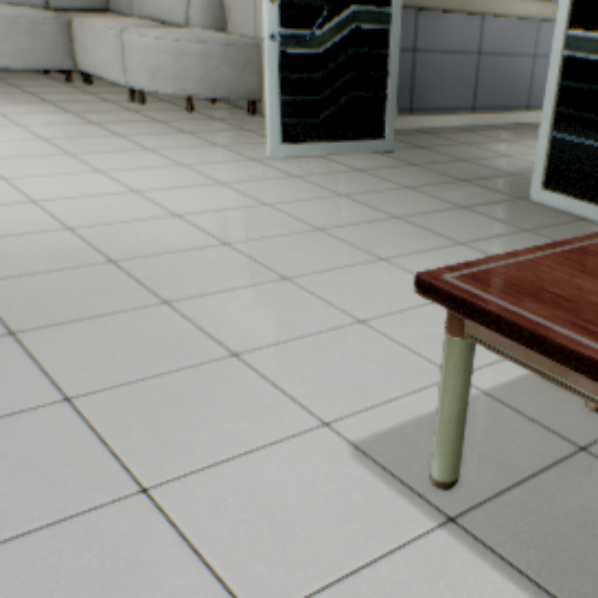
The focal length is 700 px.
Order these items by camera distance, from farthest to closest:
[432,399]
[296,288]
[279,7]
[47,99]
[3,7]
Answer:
[3,7] → [47,99] → [279,7] → [296,288] → [432,399]

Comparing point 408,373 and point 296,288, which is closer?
point 408,373

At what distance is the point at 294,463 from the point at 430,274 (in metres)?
0.61

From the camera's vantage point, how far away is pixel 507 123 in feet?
23.7

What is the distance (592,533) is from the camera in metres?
1.46

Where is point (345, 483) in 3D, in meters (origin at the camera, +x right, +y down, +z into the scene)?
(0.12, 0.45, 1.67)

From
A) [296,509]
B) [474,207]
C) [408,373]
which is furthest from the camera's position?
[474,207]

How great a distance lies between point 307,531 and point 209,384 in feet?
2.37

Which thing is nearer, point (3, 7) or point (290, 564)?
point (290, 564)

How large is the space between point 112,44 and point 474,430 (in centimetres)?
600

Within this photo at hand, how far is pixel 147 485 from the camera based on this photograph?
169 cm

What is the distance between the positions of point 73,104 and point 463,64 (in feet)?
11.3

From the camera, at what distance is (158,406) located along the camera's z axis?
2.02m

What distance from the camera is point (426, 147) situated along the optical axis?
5.75m

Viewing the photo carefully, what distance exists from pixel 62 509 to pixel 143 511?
0.17 meters

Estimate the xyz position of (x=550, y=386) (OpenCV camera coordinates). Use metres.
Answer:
(0.80, 0.28, 2.10)

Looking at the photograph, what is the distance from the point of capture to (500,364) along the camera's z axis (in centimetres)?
224

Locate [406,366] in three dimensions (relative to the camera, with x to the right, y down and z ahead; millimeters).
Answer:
(354, 224, 2228)

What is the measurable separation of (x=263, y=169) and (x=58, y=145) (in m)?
1.38

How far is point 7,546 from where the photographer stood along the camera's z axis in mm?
1515

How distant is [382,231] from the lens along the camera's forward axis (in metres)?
3.60

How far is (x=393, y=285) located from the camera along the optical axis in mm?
2895

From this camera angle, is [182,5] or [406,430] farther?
[182,5]
